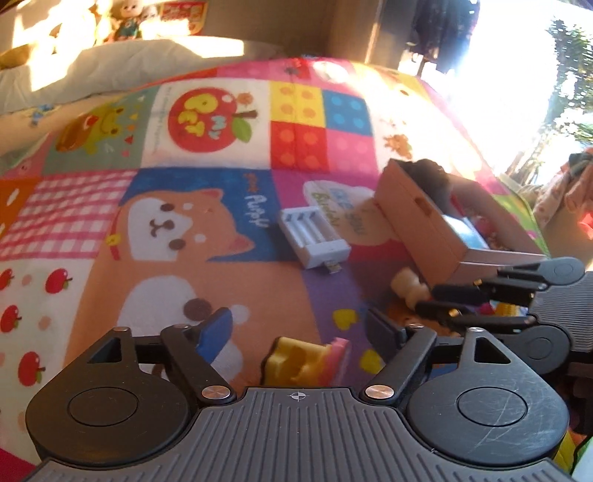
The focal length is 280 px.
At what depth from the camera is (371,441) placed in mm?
44

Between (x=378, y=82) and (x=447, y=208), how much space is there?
368mm

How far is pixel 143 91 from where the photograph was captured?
1.280 ft

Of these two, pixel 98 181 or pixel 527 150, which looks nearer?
pixel 98 181

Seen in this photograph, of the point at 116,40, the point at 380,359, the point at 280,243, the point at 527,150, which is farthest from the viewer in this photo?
the point at 527,150

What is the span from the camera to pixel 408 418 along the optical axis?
0.165 feet

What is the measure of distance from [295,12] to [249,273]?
1.548 m

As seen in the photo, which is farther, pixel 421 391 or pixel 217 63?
pixel 217 63

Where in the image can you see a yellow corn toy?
(510,308)

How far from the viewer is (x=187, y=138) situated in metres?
0.388

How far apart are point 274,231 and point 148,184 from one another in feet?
0.609

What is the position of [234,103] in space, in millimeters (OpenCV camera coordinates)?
(-107, -238, 418)

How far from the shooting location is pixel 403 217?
1.104 ft

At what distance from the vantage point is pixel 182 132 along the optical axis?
0.386m

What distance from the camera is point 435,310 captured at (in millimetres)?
193

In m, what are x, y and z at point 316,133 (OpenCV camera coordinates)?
(0.034, -0.193, 0.456)

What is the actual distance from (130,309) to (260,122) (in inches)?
13.99

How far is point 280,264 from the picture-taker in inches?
10.43
